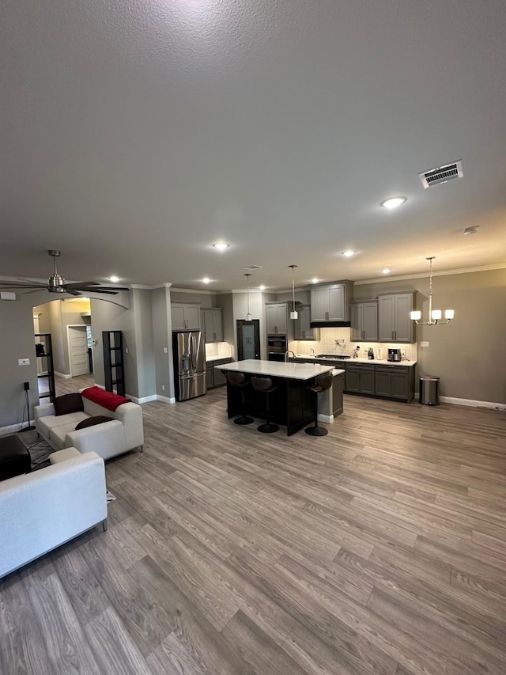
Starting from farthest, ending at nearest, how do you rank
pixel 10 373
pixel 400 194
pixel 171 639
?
pixel 10 373 > pixel 400 194 > pixel 171 639

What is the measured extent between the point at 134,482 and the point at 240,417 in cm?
249

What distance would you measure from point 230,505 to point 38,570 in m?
1.64

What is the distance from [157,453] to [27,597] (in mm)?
2139

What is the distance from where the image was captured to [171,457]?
13.0ft

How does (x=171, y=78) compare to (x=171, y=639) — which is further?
(x=171, y=639)

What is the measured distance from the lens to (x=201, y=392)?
725 centimetres

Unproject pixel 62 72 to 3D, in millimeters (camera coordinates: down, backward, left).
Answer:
(-1027, -1062, 737)

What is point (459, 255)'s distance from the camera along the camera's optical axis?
446 cm

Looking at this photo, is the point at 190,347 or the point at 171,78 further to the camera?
the point at 190,347

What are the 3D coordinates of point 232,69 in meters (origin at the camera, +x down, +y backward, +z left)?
(-1.06, -1.08, 0.08)

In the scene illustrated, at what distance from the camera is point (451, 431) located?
4594 millimetres

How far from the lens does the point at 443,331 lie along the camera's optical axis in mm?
6070

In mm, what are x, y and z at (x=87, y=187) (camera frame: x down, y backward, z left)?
(-1075, -1958, 1185)

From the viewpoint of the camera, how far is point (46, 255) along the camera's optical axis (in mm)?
3732

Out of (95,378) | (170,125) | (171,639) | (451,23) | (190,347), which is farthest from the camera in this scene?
(95,378)

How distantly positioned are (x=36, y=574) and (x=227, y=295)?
6962mm

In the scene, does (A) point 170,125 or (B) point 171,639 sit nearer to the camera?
(A) point 170,125

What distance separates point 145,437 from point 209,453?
1380 mm

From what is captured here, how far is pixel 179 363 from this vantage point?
670 centimetres

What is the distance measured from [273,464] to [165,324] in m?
4.28

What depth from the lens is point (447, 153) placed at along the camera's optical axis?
5.48 feet

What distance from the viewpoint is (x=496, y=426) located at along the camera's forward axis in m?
4.74
